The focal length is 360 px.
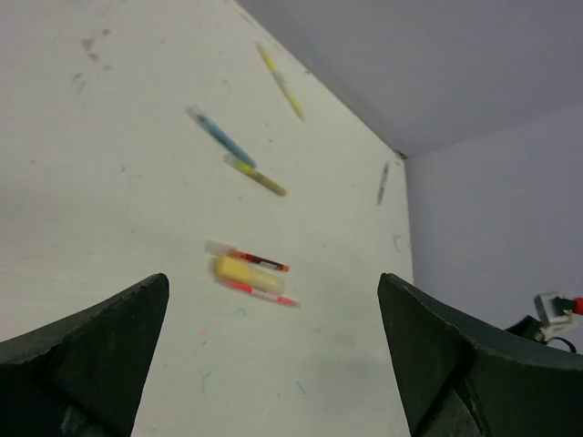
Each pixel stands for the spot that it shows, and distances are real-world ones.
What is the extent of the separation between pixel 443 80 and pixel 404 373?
2.502ft

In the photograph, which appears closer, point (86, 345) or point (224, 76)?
point (86, 345)

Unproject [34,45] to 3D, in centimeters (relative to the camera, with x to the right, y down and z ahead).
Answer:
(-23.7, -15.8, 31.7)

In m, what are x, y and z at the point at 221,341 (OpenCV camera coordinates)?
(-0.087, 0.140, 0.410)

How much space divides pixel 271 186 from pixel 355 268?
25.5 cm

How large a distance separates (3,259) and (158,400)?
18.4 centimetres

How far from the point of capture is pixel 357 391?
23.73 inches

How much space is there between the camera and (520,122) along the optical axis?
0.863 metres

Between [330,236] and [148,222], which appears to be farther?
[330,236]

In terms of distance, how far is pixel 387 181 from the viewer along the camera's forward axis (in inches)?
34.62

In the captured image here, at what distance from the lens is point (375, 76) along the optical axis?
2.412ft

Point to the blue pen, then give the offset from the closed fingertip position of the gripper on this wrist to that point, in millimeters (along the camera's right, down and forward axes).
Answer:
(220, 137), offset (-92, -135, 319)

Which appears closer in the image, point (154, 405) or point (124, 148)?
point (154, 405)

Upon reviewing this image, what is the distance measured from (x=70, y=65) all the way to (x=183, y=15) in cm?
18.8

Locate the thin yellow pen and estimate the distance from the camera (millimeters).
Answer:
[281,82], 604 millimeters

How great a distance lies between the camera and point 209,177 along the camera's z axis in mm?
444

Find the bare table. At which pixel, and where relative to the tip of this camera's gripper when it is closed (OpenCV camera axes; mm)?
(109, 228), offset (-171, -18, 189)

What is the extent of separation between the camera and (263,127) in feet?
1.789

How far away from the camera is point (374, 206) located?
0.796m

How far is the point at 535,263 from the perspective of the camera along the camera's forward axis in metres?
0.772
